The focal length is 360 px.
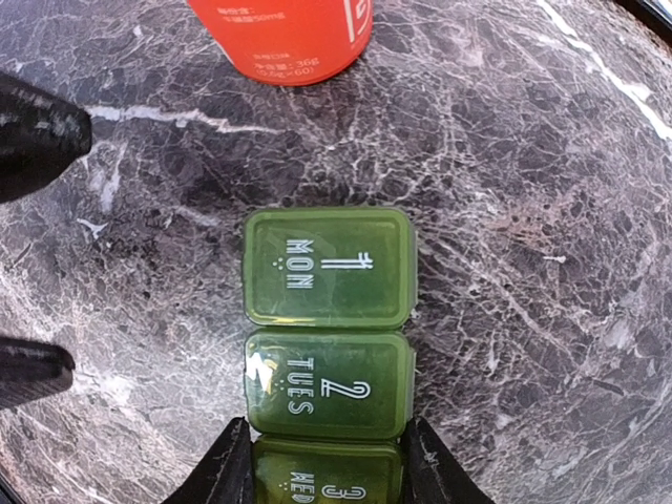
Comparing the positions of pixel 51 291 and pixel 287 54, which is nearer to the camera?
pixel 287 54

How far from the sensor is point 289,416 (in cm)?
8.2

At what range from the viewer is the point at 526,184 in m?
0.10

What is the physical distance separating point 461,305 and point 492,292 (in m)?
0.01

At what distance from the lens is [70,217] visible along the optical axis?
12.1 centimetres

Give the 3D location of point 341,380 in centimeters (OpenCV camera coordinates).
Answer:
(0.4, 3.0, 8.0)

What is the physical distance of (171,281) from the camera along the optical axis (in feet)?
0.37

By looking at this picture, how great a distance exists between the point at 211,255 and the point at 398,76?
8.5 centimetres

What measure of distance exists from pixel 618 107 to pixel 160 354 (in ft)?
0.63

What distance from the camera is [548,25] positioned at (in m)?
0.10

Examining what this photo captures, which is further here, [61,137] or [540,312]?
[540,312]

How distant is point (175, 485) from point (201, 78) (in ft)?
0.51

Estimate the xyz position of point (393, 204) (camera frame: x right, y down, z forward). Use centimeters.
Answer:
(2.0, -1.5, 10.6)

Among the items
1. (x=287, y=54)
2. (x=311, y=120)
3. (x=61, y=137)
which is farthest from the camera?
(x=311, y=120)

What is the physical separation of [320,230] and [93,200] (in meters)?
0.10

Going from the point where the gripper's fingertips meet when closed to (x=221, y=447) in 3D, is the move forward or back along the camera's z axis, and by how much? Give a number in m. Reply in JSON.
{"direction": "back", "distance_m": 0.018}

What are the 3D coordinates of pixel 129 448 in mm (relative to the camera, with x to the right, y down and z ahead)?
(-78, 78, 114)

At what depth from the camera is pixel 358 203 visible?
10.7cm

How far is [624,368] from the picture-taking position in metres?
0.09

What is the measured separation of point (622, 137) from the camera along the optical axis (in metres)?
0.10

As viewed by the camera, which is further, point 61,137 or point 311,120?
point 311,120

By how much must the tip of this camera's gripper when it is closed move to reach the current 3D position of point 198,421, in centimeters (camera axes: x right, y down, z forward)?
(-4.5, 0.7, 1.7)

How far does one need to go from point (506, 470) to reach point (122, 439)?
14.4 cm

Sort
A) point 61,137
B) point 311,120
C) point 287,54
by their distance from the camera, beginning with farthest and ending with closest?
point 311,120 > point 287,54 > point 61,137

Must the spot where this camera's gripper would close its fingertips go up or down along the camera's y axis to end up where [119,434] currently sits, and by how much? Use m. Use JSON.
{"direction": "down", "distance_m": 0.020}

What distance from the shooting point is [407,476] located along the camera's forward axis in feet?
0.26

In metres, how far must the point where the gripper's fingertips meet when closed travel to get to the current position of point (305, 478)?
0.02
